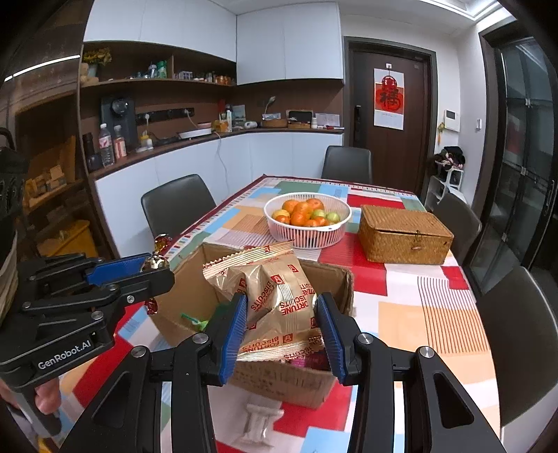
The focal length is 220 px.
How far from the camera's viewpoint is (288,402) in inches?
9.04

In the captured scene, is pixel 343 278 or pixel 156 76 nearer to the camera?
pixel 343 278

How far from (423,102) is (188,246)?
8.183 ft

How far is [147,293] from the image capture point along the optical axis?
111 mm

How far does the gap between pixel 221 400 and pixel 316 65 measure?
210.8 cm

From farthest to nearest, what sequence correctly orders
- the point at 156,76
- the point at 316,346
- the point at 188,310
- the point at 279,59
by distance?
1. the point at 279,59
2. the point at 156,76
3. the point at 188,310
4. the point at 316,346

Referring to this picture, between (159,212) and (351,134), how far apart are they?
195.8cm

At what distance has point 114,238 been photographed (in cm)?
82.1

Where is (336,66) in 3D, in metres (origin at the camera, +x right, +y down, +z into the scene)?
(0.458, -1.471, 1.332)

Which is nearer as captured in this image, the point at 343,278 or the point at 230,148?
the point at 343,278

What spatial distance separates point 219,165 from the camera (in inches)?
61.37

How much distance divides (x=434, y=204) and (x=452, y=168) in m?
0.449

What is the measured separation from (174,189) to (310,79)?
157.9 cm

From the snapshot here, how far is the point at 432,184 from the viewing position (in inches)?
69.62

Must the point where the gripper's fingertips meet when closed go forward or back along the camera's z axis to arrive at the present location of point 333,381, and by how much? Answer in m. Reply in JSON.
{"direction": "forward", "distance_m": 0.027}

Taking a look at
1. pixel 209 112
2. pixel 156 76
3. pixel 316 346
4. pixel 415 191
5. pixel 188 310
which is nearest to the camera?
pixel 316 346

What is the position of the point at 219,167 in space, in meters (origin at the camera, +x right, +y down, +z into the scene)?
(-0.488, -0.572, 1.571)

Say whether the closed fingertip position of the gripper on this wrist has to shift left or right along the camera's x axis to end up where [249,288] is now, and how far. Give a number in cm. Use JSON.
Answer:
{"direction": "left", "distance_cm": 1.8}

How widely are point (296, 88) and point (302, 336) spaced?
7.552 ft

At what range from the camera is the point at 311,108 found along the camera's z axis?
6.075ft

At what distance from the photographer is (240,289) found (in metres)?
0.114

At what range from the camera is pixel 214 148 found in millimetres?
1453

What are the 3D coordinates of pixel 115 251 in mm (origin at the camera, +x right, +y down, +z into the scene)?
(-864, 61, 870)

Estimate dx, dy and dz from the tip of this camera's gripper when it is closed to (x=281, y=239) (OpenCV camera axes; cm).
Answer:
(-0.3, -3.8, 45.1)

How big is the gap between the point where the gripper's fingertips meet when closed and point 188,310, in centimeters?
23.8

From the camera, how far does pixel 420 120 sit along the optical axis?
1.674m

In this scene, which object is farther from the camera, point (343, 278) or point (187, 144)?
point (187, 144)
